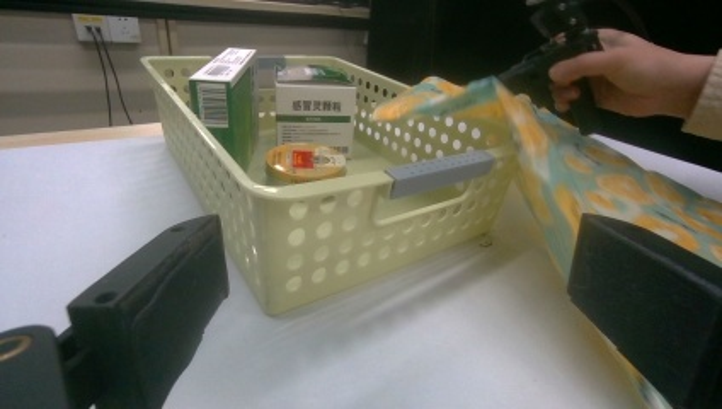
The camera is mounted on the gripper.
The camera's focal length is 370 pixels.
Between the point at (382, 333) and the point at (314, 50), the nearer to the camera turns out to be the point at (382, 333).
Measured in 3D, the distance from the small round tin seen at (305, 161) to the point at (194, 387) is 7.8 in.
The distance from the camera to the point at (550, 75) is 14.5 in.
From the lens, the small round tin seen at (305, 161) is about 12.6 in away.
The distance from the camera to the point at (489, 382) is 7.1 in.
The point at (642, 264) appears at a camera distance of 2.8 in.
